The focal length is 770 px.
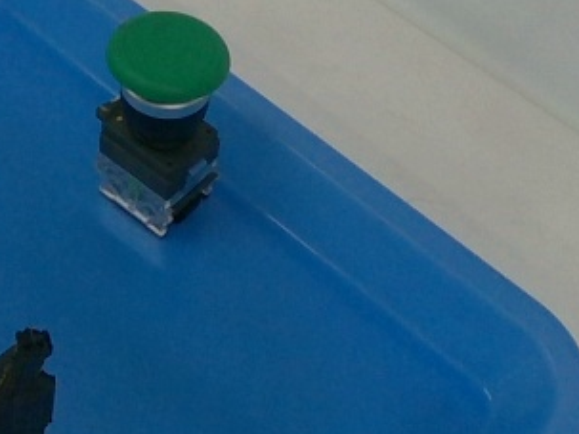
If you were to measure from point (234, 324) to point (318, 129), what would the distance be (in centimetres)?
10.8

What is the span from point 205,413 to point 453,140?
7.04 inches

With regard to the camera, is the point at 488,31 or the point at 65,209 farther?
the point at 488,31

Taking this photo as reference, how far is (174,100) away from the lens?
229 millimetres

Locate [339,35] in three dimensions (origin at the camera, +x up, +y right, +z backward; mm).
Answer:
(93, 25, -385)

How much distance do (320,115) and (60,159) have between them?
0.117 meters

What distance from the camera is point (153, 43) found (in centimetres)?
23.4

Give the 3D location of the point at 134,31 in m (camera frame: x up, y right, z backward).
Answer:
(0.058, -0.048, -0.235)

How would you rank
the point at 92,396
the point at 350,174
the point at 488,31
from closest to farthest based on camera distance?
the point at 92,396
the point at 350,174
the point at 488,31

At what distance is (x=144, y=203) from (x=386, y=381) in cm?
10.7

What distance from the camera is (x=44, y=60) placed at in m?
0.324

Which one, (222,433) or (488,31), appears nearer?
(222,433)

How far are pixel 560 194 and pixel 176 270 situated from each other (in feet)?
0.606

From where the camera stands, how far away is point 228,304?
0.277 meters

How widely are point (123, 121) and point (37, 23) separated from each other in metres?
0.103

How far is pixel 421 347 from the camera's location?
0.933 ft

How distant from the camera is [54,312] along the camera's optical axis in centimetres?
26.0

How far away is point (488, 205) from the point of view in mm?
337

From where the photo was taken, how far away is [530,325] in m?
0.264

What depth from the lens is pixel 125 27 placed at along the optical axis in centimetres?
23.6

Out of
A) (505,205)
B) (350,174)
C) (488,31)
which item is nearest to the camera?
(350,174)

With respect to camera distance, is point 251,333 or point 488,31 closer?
point 251,333

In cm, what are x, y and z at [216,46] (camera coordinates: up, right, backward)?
(5.3, -2.3, -23.7)
